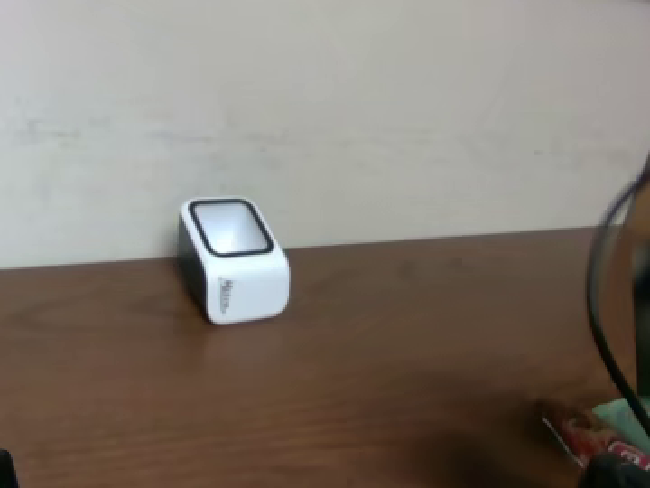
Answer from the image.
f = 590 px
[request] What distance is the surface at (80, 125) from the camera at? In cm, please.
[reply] 57.6 cm
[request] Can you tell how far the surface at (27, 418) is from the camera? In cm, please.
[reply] 40.6 cm
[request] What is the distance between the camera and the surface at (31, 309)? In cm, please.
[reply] 53.2 cm
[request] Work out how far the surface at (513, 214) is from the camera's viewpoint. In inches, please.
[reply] 37.1 in
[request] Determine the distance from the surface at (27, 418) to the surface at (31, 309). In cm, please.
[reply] 15.4 cm
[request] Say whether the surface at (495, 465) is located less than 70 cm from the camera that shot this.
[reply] yes
